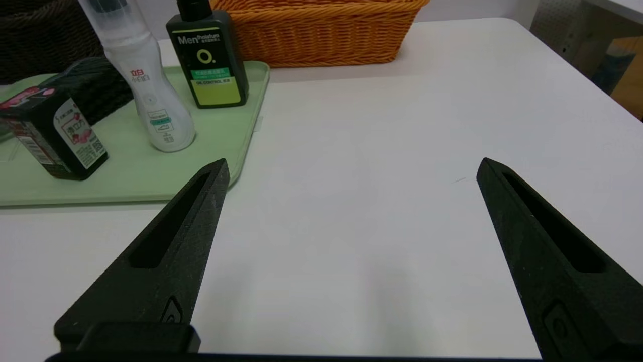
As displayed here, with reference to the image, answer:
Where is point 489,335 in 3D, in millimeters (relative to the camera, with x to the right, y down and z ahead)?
(99, 91, 192)

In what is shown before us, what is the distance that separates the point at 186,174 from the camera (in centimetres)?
31.5

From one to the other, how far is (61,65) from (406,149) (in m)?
0.525

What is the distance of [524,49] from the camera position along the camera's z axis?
1.540 ft

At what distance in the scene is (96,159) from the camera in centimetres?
32.7

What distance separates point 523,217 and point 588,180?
25.2 centimetres

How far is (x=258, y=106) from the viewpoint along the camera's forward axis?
389 millimetres

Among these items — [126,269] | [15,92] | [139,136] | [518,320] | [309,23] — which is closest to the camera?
[126,269]

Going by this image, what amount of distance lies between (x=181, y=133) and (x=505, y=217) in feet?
1.036

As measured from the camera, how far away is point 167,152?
34.3 cm

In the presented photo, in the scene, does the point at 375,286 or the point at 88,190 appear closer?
the point at 375,286

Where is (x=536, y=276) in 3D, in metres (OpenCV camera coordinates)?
(0.054, 0.024, 0.083)

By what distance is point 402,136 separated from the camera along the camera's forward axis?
1.112 feet

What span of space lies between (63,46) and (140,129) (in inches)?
9.23

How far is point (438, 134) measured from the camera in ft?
1.102

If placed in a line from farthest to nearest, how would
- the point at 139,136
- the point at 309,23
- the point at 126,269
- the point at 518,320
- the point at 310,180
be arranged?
the point at 309,23 → the point at 139,136 → the point at 310,180 → the point at 518,320 → the point at 126,269

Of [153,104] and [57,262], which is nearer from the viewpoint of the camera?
[57,262]

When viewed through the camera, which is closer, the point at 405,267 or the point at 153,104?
the point at 405,267

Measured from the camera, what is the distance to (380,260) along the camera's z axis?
23.4 centimetres

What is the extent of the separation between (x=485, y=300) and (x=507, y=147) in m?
0.169

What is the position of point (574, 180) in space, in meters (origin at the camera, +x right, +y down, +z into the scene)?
(0.215, -0.002, 0.277)

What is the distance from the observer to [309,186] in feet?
0.963

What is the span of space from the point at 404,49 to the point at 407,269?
0.381 m
